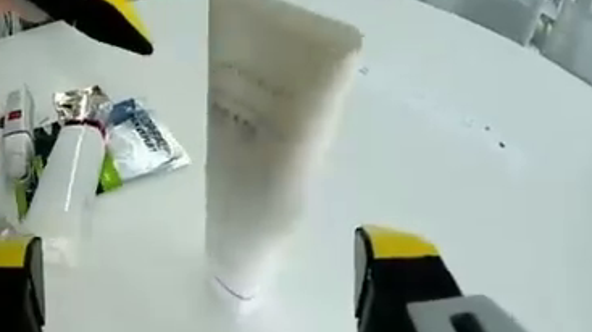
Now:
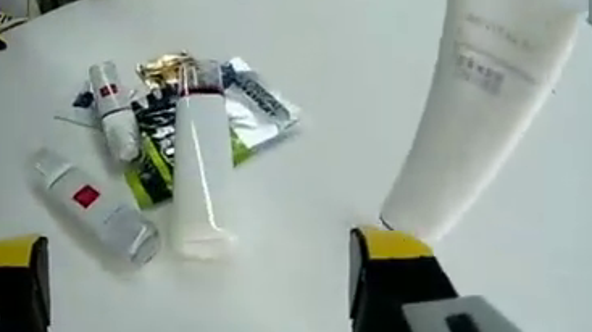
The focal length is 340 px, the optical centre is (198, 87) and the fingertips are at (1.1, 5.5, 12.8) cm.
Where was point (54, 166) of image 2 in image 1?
out of view
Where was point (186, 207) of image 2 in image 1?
[34, 218]
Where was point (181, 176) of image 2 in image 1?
[38, 195]
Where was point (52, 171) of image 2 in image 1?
out of view
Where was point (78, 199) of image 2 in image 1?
out of view
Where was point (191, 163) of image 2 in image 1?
[49, 185]
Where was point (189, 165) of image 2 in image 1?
[47, 186]
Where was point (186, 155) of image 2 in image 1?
[48, 176]
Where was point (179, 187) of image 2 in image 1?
[34, 204]
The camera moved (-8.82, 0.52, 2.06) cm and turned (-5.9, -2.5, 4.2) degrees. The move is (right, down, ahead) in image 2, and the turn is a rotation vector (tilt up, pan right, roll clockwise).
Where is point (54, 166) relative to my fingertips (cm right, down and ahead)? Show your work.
Match in image 1: out of view, so can't triangulate
Depth ≈ 23.1 cm
Right of the camera ≈ -10.7 cm
Down from the camera ≈ 5.9 cm
Offset = (right, down, depth) − fingertips = (-10.7, 5.9, 23.1) − (1.1, 5.5, 12.8) = (-11.8, 0.4, 10.3) cm
Between the fingers? no
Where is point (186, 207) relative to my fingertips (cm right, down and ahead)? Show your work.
Match in image 1: (34, 218)
Lens distortion: too large to triangulate
Depth ≈ 18.8 cm
Right of the camera ≈ -0.7 cm
Down from the camera ≈ 6.9 cm
Offset = (right, down, depth) − fingertips = (-0.7, 6.9, 18.8) − (1.1, 5.5, 12.8) = (-1.8, 1.4, 6.0) cm
Between the fingers? no
